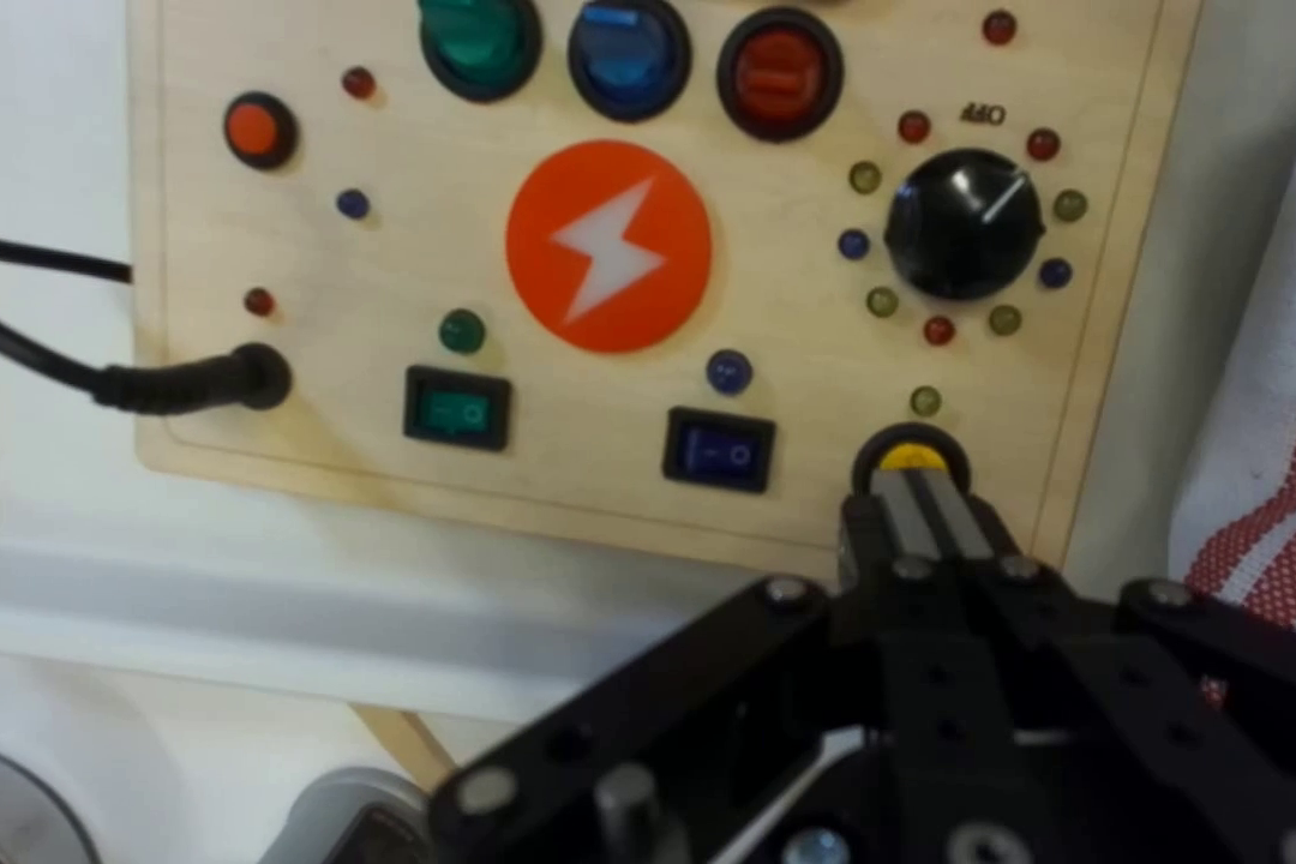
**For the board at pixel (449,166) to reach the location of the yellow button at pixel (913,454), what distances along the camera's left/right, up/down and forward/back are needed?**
right 8.9 cm, down 5.5 cm and forward 0.2 cm

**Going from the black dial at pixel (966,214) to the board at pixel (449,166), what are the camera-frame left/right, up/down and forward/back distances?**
left 9.4 cm, up 1.3 cm and forward 1.6 cm

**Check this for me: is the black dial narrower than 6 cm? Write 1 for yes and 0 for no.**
1

